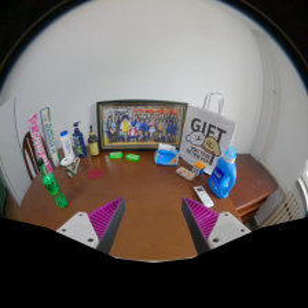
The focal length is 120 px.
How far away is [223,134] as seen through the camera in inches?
21.05

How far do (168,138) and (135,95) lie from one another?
14.95 inches

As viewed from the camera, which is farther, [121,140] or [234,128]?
[121,140]

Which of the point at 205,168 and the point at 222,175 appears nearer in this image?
the point at 222,175

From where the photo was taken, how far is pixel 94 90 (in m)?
0.672

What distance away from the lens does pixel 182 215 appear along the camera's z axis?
43.9 cm

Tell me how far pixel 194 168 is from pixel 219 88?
0.680m

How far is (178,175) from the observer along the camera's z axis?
0.658 meters

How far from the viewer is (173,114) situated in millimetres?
793

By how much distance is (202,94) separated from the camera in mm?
779

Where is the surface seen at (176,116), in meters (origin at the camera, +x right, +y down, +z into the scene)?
(0.156, -0.260, 0.799)

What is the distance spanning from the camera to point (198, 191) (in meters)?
0.535

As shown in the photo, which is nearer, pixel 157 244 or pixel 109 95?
pixel 157 244

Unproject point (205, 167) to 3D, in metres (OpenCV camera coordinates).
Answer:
(0.306, 0.080, 0.669)

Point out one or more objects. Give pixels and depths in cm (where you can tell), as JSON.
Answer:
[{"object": "glossy brown wooden tabletop", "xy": [145, 193], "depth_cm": 53.5}, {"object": "blue bottle", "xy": [226, 172], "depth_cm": 47.0}, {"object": "slim green bottle", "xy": [51, 183]}, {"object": "white paper gift bag", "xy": [209, 135], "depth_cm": 60.2}, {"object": "framed photograph", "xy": [140, 123], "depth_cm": 78.4}]

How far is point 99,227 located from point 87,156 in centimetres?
79.3

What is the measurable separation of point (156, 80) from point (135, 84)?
0.141 m

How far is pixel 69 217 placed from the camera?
349mm
